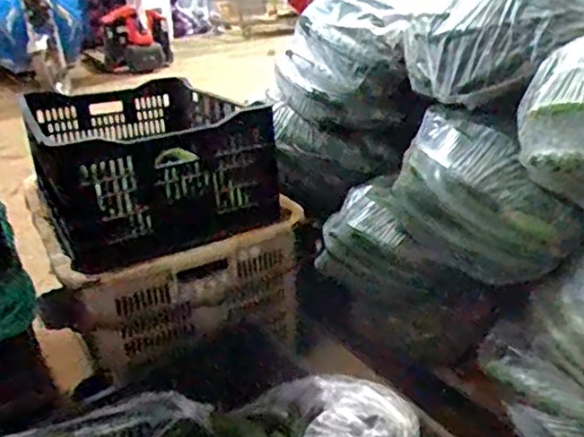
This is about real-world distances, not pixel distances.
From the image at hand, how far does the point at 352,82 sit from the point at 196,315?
1.881ft

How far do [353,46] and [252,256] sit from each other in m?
0.485

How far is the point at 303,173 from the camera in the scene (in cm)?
127.7

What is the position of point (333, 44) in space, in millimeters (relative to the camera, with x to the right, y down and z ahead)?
(88, -371, 1263)

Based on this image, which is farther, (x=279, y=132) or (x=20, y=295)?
(x=279, y=132)

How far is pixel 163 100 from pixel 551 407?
1.128 m

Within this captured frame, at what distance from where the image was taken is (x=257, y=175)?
1.178 m

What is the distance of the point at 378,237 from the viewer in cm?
117.7

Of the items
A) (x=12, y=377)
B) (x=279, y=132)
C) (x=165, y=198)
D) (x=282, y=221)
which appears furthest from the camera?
(x=279, y=132)

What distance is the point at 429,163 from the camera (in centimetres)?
106.6

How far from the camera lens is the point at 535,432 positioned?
990 mm

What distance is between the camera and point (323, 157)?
130.8 cm

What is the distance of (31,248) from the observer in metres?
1.742

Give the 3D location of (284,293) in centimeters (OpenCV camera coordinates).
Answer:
(-1.5, 15.3, 122.1)

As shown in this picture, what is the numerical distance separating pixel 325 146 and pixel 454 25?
38.0 centimetres

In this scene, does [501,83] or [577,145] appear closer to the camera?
[577,145]

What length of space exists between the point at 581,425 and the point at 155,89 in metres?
1.185

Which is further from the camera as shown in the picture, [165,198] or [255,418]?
[165,198]

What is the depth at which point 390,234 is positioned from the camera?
116.2 centimetres

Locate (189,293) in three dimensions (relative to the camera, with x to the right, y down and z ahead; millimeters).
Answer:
(-186, 136, 1090)

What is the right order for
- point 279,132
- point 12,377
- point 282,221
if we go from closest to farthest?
point 12,377 < point 282,221 < point 279,132

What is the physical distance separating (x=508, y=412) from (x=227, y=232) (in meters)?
0.595

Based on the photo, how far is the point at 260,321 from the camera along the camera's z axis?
120.1 cm
